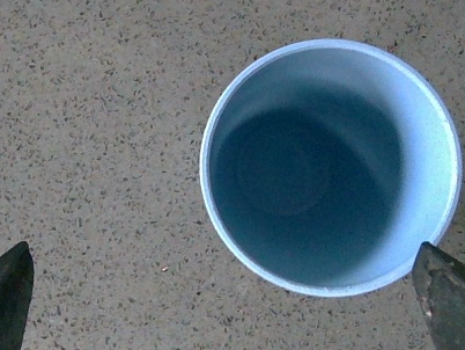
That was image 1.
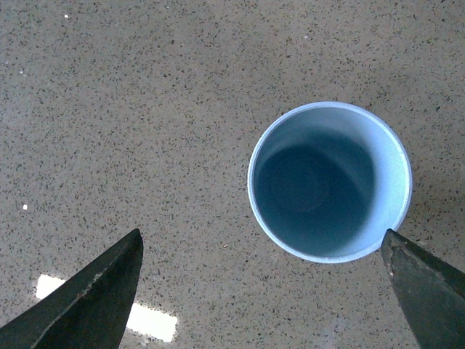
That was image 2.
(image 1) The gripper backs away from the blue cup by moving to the left.
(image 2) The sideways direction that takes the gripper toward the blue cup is right.
